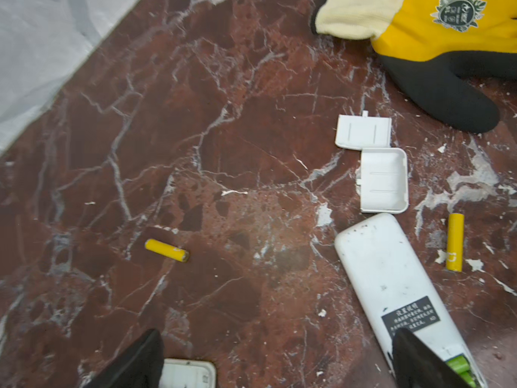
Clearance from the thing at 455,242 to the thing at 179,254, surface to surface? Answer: 9 in.
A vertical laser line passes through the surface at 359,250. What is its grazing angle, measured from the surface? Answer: 89 degrees.
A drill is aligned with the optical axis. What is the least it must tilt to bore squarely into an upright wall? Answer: 68 degrees.
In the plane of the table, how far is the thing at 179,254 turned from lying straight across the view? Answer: 17 degrees.
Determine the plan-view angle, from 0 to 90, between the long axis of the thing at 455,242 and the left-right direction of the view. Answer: 80 degrees.
